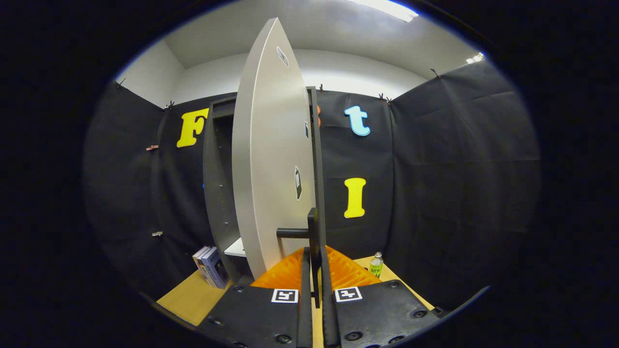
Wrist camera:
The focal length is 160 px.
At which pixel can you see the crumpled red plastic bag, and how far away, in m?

I don't see any crumpled red plastic bag in this image.

How far away from the viewer does pixel 320,87 sit? In m, please. Tell me briefly.

Close to 1.074 m.

